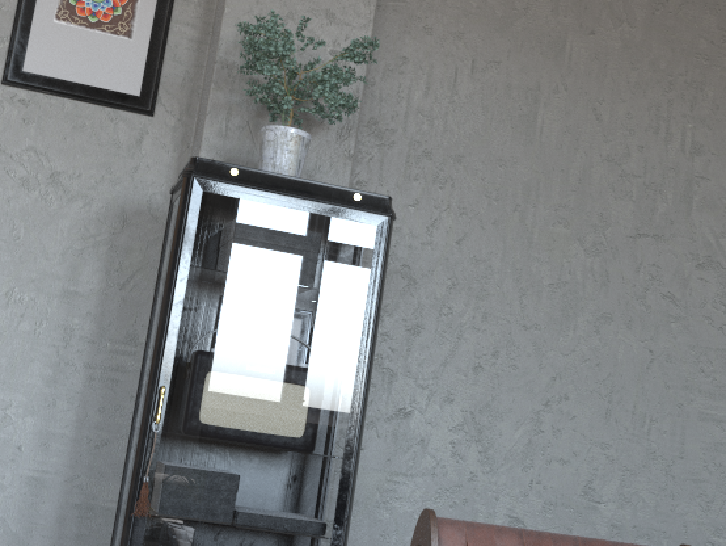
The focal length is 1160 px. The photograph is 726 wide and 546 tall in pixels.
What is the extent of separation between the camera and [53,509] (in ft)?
11.1

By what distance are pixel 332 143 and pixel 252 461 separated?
41.7 inches

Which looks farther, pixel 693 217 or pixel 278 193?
pixel 693 217

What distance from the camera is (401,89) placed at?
3806 millimetres

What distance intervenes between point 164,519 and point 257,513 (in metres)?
0.23

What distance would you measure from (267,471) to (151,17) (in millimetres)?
1508

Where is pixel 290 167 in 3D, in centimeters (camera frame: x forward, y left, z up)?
(312, 20, 28)

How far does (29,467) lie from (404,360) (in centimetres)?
119

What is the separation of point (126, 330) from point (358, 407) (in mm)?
856

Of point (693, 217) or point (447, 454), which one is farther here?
point (693, 217)

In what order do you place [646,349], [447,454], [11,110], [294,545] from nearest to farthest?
[294,545], [11,110], [447,454], [646,349]

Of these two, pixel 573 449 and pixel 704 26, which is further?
pixel 704 26

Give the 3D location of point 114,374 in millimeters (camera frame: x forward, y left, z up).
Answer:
(3455, 742, -303)

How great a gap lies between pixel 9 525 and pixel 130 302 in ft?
2.39

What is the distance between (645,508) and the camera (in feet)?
12.8

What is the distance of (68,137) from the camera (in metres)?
3.49

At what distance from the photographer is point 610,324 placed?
3.93 m

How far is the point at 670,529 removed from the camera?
392cm

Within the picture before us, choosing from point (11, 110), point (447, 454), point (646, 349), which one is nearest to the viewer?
point (11, 110)

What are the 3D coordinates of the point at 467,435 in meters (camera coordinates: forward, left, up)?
(3.75, -0.33, -0.52)

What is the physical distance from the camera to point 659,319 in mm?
3987

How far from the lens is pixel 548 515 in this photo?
380 centimetres

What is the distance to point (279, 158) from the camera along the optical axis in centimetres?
311
